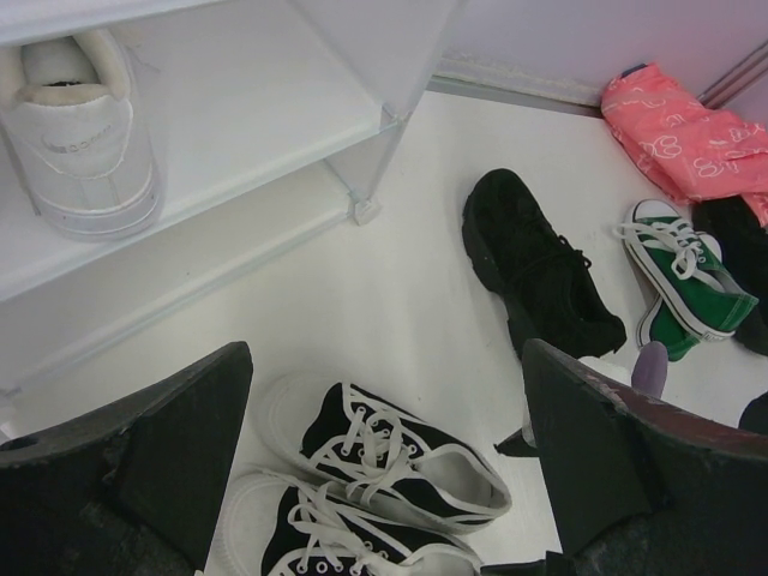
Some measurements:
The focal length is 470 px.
Using a heat-style depth colormap where near is light and far is dark, would the white sneaker at pixel 70,117 or the black sneaker at pixel 523,263 be the darker patch? Answer the white sneaker at pixel 70,117 or the black sneaker at pixel 523,263.
Answer: the black sneaker
Suppose two copies of the white sneaker at pixel 70,117 slid sideways at the same speed in opposite directions. Which way, left or right, is the one that exits the photo first going?
Answer: left
To stack the white sneaker at pixel 70,117 on top of the black sneaker at pixel 523,263, which way across the picture must the white sneaker at pixel 70,117 be moved, right or left?
Answer: right
If the white sneaker at pixel 70,117 were picked up and set down right beside the black sneaker at pixel 523,263, would it have moved mostly toward the camera or away from the camera?
Answer: away from the camera
If you stood in front of the camera, facing it, which way, right or left, would you turn your head to look straight at the black sneaker at pixel 523,263?
Answer: left
